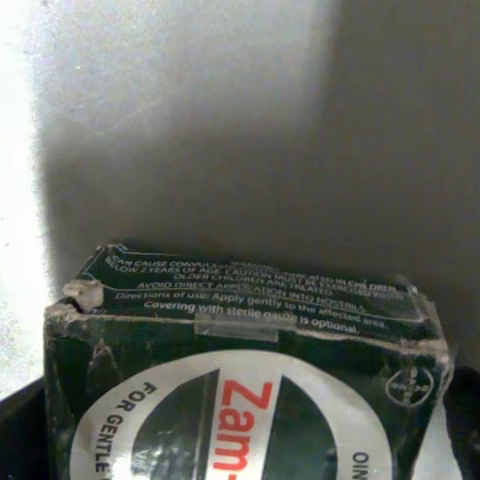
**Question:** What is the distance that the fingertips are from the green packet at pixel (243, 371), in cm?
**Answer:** The fingertips are 3.4 centimeters from the green packet at pixel (243, 371).

